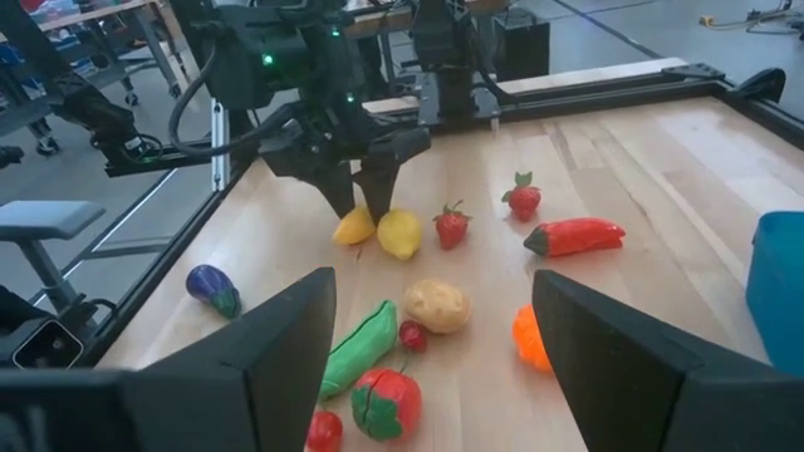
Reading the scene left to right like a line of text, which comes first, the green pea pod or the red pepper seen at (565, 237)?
The green pea pod.

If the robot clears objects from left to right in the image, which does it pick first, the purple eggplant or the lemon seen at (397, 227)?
The purple eggplant.

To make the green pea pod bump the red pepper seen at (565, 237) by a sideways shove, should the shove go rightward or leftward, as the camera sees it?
Rightward.

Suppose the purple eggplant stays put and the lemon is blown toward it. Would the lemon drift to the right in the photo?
No.

